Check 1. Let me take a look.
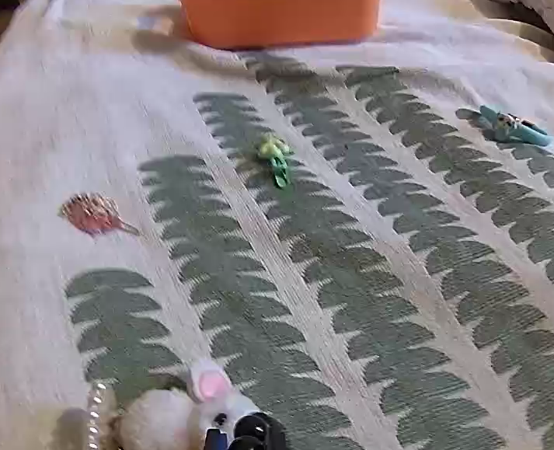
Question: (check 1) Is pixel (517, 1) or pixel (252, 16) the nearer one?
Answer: Pixel (252, 16)

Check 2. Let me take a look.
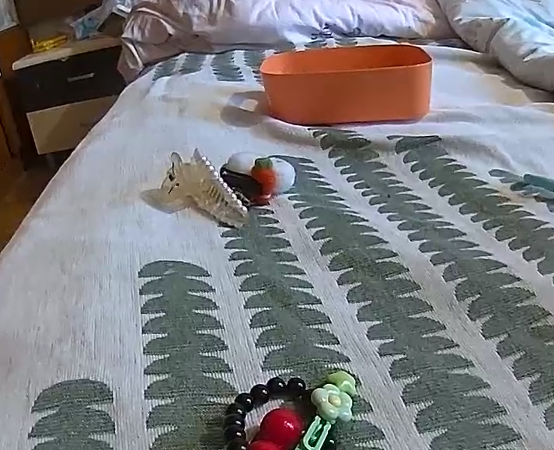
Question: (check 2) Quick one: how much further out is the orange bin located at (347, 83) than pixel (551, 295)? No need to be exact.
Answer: 10 in

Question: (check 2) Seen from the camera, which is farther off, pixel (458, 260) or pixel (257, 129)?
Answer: Pixel (257, 129)

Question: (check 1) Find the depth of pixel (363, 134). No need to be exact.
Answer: 14 in

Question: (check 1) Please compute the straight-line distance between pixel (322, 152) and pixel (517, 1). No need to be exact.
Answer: 19 in

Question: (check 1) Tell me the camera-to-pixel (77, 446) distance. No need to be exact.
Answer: 7 in

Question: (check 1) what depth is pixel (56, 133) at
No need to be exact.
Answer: 13 in

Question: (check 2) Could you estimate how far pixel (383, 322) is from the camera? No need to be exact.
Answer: 11 in

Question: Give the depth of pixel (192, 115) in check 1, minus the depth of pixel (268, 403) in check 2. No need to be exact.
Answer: 6 in

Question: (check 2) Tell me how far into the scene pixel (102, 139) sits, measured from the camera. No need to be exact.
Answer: 23 in

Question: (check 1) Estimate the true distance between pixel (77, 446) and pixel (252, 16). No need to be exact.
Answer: 15 in

